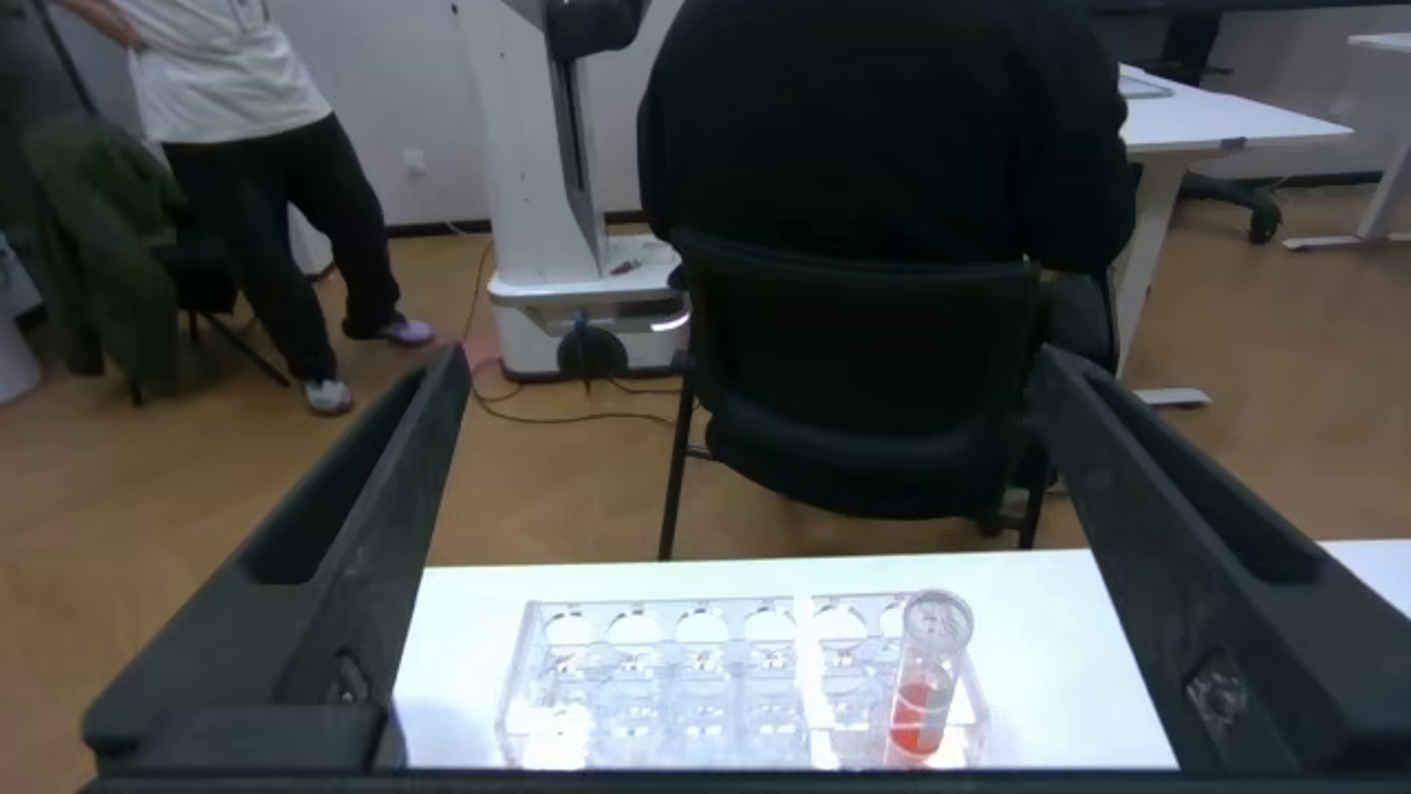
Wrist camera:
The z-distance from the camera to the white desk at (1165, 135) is 140.6 cm.
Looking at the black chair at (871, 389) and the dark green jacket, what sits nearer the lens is the black chair.
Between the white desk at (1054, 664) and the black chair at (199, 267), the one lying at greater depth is the black chair.
